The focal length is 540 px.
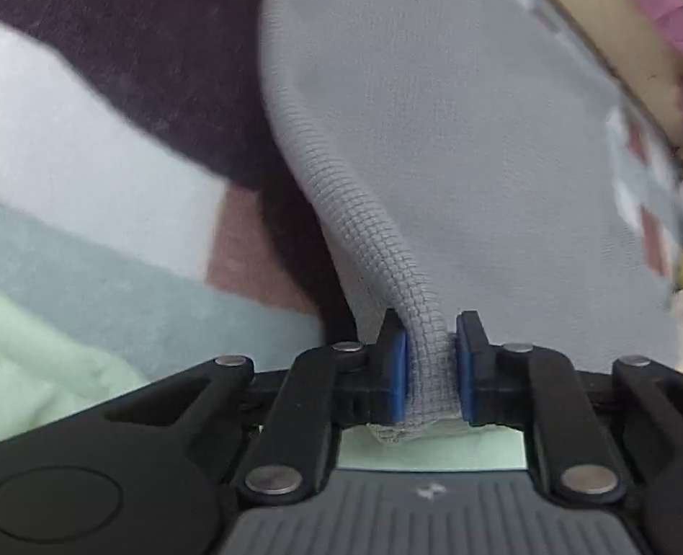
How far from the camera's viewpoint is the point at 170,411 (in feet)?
0.297

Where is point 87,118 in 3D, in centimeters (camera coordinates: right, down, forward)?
(-8.2, -4.7, 15.3)

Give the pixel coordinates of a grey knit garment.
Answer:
[443,128]

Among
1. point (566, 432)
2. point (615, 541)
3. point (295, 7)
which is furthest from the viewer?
point (295, 7)

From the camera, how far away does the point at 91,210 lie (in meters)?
0.151

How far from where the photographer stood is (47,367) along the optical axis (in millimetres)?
134

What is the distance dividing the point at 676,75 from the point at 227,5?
560mm

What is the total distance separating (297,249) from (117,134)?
0.077 metres

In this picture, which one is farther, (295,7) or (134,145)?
(295,7)

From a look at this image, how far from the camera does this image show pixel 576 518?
0.183 feet

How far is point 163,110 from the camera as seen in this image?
0.172 meters

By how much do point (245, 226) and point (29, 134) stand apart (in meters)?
0.081

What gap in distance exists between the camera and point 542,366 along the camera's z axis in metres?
0.095

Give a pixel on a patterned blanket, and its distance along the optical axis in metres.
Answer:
(25,128), 0.138 metres

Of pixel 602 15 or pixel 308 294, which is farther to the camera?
pixel 602 15

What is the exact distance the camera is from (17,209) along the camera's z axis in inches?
5.31

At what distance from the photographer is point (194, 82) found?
0.182m

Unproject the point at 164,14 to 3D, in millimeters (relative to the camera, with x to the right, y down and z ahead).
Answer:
(-69, -94, 177)

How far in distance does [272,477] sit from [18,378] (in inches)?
3.93
